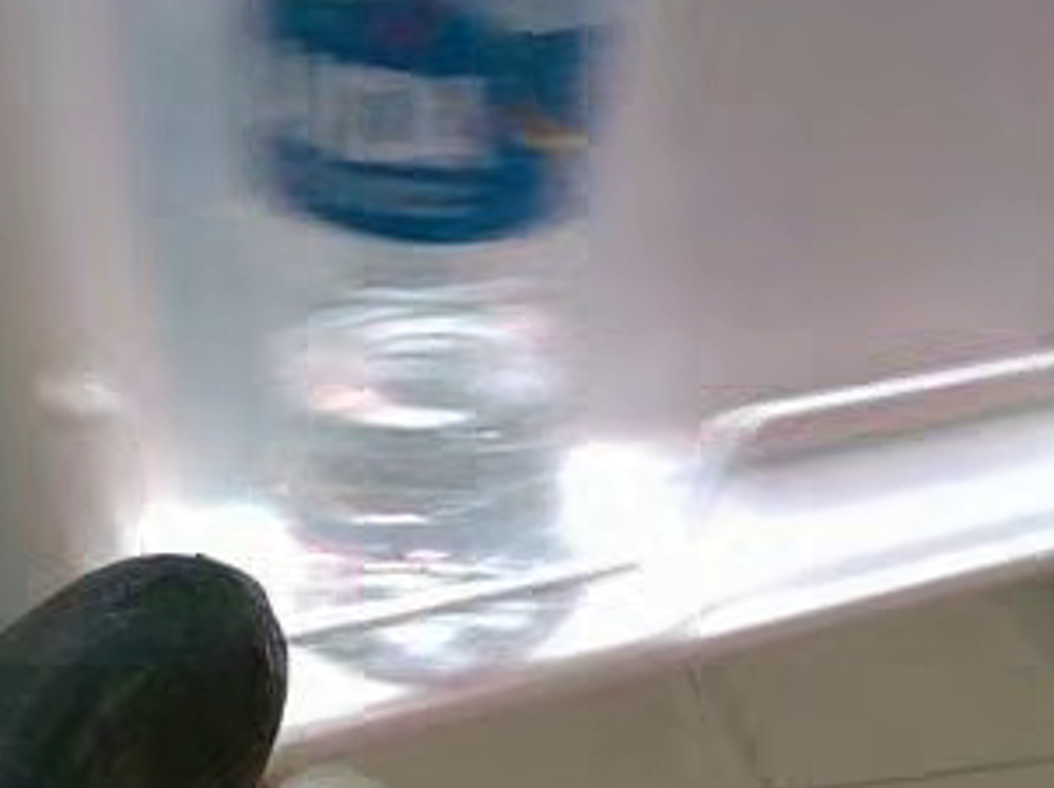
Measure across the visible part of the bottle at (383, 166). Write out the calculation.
Real size ≈ 5.7 cm
Endpoints: (250, 166), (579, 166)
Size in the image = 579 − 250 = 329 px
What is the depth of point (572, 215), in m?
0.253
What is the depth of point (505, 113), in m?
0.234
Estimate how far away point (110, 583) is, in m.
0.088
